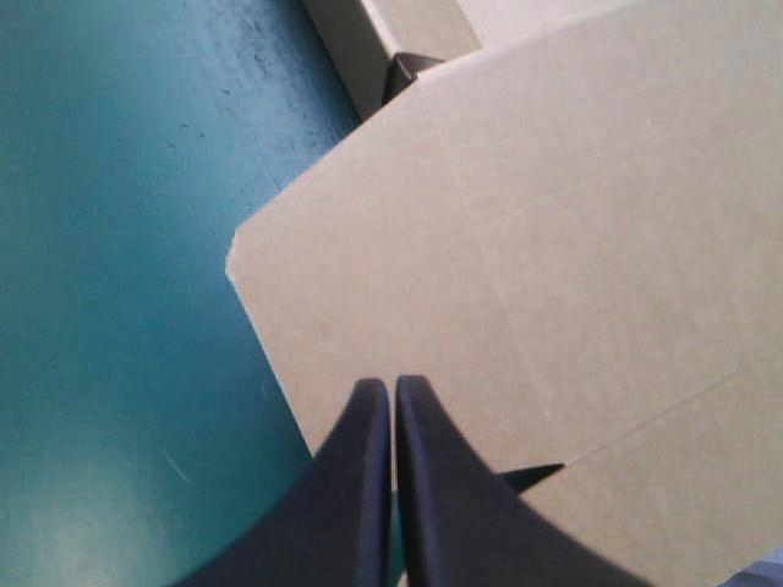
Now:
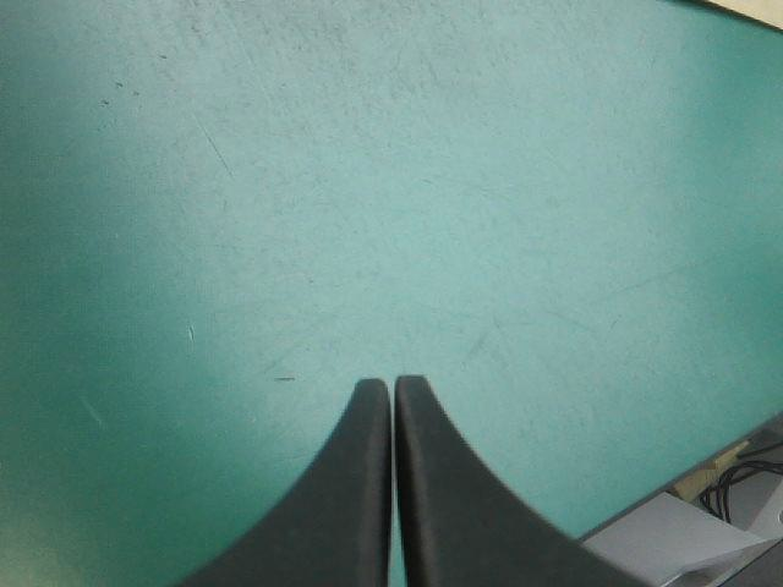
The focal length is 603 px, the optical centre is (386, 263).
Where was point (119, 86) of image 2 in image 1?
[184, 127]
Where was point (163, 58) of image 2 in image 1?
[227, 94]
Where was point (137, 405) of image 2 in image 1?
[217, 462]
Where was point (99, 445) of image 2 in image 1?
[184, 501]
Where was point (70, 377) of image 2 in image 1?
[154, 434]
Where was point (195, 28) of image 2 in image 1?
[257, 58]
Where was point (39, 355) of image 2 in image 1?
[124, 412]
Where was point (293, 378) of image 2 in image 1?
hidden
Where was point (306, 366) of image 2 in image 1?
hidden
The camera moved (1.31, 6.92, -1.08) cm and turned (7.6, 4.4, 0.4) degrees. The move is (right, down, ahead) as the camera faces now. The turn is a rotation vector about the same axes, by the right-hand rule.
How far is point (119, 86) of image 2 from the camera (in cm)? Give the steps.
Same point in image 1: (184, 127)
Lens distortion: small
With the camera's turn undone = (184, 127) rotated by (-7.6, -4.4, -0.4) degrees = (135, 208)
Parallax in y = 208 - 86 = 122 px
Pixels from centre = 208 - 263 = -55 px
Depth = (focal length * move down - pixels from centre * move ahead) / parallax = (603 * 6.92 - (-55) * (-1.08)) / 122 = (4172.76 - 59.4) / 122 = 4113.36 / 122 = 33.7 cm
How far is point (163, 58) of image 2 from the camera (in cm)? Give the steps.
Same point in image 1: (227, 94)
Lens distortion: small
With the camera's turn undone = (227, 94) rotated by (-7.6, -4.4, -0.4) degrees = (181, 176)
Parallax in y = 176 - 58 = 118 px
Pixels from centre = 176 - 263 = -87 px
Depth = (focal length * move down - pixels from centre * move ahead) / parallax = (603 * 6.92 - (-87) * (-1.08)) / 118 = (4172.76 - 93.96) / 118 = 4078.8 / 118 = 34.6 cm
